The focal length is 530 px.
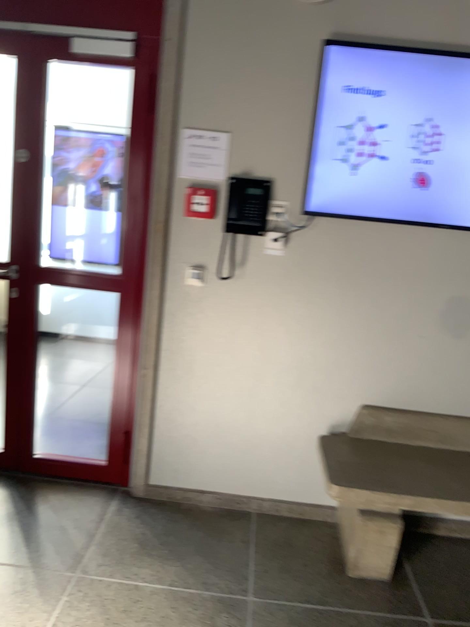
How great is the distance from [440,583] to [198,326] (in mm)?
1537

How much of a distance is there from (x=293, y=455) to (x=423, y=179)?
1.44 metres

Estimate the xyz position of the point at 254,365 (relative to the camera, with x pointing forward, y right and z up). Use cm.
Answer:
(256, 9, -26)

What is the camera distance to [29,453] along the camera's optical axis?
2.77 metres

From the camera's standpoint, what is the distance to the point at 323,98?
2.26 m

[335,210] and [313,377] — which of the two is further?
[313,377]

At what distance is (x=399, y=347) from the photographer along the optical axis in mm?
2494

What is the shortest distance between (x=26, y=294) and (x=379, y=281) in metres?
1.71

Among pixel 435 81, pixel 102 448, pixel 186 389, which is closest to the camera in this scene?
pixel 435 81

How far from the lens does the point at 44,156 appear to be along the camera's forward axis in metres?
2.50

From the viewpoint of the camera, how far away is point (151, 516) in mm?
2506

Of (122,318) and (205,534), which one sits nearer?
(205,534)

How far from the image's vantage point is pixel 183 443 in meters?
2.64

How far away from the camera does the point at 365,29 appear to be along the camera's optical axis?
7.43ft

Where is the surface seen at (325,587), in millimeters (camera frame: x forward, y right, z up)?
(2135, 363, -1119)

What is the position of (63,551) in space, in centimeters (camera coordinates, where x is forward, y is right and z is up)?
(219, -72, -100)

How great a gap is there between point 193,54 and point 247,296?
1104mm

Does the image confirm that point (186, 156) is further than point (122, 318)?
No

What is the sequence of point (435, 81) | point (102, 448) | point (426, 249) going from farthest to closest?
point (102, 448) > point (426, 249) > point (435, 81)

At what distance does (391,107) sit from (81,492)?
7.64 feet

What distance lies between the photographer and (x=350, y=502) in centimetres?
209

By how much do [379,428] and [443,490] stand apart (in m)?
0.44

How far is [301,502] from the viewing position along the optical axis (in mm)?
2668
